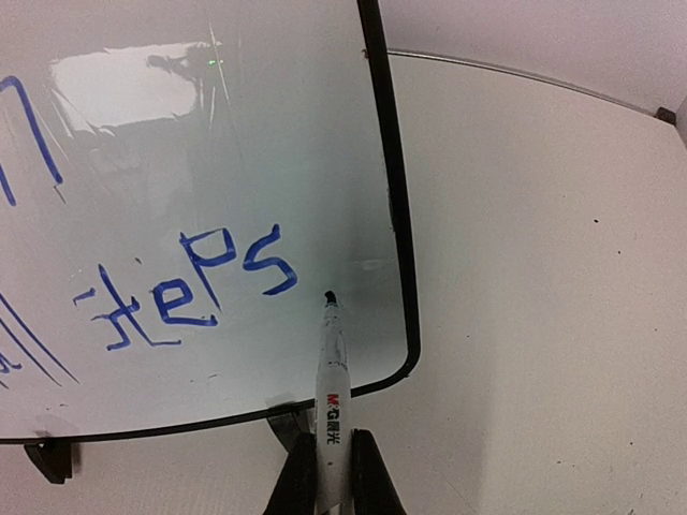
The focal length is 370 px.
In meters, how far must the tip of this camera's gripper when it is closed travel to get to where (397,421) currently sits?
0.105

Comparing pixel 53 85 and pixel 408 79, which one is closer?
pixel 53 85

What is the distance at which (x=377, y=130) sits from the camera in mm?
104

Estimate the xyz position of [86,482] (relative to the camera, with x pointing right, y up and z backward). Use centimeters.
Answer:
(-15.8, -14.2, -16.8)

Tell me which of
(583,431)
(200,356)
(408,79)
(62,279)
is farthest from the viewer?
(408,79)

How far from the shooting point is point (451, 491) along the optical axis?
0.541 feet

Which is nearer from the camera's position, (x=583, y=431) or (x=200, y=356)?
(x=200, y=356)

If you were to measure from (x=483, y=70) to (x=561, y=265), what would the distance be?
244 millimetres

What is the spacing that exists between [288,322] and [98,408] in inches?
4.44

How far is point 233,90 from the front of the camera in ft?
0.302

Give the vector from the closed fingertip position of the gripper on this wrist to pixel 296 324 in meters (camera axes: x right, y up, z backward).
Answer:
(-0.017, 0.027, -0.042)

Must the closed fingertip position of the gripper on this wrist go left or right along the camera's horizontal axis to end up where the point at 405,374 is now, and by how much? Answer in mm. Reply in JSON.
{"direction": "right", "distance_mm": 29}

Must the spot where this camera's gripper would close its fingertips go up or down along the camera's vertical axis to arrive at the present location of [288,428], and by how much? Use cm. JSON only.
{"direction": "down", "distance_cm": 2.9}

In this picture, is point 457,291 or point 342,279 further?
point 457,291

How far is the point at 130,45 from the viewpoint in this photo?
0.260 feet

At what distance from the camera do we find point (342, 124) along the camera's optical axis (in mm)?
102

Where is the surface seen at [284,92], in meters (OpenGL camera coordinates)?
(-0.014, 0.046, -0.095)

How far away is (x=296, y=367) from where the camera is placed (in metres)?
0.147

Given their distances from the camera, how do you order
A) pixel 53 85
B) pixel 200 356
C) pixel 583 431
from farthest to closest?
1. pixel 583 431
2. pixel 200 356
3. pixel 53 85

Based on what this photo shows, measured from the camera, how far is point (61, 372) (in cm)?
13.3

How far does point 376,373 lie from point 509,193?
186 mm

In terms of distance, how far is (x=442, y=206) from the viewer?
0.841ft

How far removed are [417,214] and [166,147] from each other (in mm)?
189

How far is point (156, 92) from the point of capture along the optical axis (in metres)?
0.088

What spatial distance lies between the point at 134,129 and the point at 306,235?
6.3 cm

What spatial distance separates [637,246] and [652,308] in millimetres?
55

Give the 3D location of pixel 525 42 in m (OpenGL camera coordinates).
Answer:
(0.226, 0.257, -0.348)
